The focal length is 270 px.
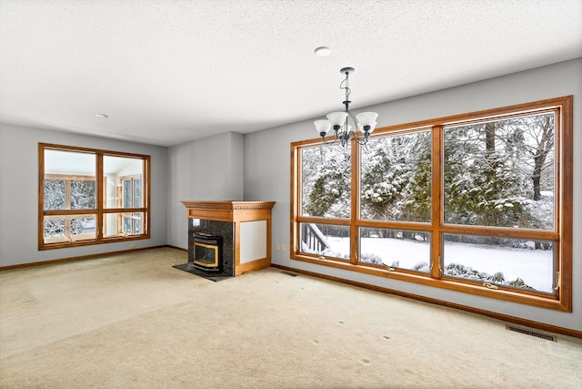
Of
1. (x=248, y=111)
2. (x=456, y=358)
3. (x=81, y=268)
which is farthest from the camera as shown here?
(x=81, y=268)

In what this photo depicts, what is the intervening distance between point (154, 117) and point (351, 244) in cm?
371

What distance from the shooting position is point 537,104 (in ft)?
9.02

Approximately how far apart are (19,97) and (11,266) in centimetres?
321

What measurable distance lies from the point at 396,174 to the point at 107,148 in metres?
5.99

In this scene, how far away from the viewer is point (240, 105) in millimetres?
3867

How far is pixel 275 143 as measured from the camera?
5047 millimetres

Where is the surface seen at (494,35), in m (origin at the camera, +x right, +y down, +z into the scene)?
(1.63, -1.27, 2.21)

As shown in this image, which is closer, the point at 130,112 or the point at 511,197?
the point at 511,197

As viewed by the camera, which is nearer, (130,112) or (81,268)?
(130,112)

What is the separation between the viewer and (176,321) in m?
2.85

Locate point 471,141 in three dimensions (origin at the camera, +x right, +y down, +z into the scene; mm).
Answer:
(2118, -619, 3225)

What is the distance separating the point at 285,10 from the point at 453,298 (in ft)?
11.2

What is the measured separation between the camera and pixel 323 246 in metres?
4.56

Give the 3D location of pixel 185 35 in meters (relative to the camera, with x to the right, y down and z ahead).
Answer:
(-0.84, -1.26, 2.19)

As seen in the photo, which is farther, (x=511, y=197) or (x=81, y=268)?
(x=81, y=268)

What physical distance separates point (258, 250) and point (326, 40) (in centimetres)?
356

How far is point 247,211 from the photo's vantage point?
467 cm

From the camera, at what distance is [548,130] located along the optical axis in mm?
2799

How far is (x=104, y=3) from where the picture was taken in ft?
5.93

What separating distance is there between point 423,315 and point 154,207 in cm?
621

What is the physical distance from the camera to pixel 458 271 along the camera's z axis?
329 cm

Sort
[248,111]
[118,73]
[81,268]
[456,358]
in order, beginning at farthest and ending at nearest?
[81,268], [248,111], [118,73], [456,358]
